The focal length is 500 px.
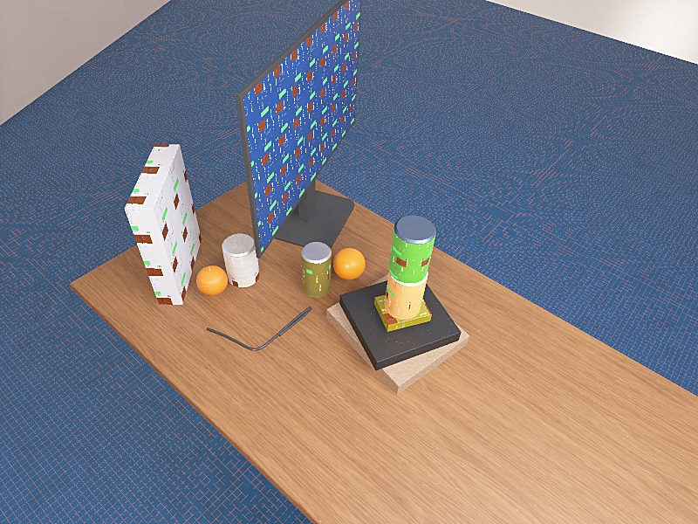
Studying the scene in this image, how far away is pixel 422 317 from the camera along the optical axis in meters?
1.026

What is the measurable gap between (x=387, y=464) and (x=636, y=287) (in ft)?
6.556

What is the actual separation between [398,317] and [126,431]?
1.293 m

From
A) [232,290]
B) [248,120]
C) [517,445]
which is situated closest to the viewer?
[248,120]

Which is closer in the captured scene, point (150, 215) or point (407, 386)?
point (150, 215)

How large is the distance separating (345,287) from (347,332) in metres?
0.157

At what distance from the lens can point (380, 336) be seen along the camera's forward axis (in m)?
1.013

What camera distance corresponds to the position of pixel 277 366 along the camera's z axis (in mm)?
1032

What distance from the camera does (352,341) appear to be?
1.061m

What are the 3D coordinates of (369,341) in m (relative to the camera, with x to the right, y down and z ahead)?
(0.041, 0.158, 1.004)

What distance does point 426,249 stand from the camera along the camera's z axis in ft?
2.873

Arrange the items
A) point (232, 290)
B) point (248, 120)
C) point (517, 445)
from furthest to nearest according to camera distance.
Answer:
1. point (232, 290)
2. point (517, 445)
3. point (248, 120)

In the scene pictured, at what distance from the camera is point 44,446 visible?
1751 millimetres

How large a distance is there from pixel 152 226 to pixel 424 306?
562mm

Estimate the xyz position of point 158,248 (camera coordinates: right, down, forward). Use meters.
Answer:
(-0.380, -0.027, 1.003)

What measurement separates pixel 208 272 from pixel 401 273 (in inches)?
17.90

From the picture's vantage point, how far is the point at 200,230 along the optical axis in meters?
1.303

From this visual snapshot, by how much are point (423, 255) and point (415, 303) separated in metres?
0.135

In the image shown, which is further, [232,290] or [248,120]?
[232,290]

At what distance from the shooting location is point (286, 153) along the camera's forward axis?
3.406ft

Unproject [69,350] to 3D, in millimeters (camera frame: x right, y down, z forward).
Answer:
(-1126, 356, 2025)

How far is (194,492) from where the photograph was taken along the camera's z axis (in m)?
1.666
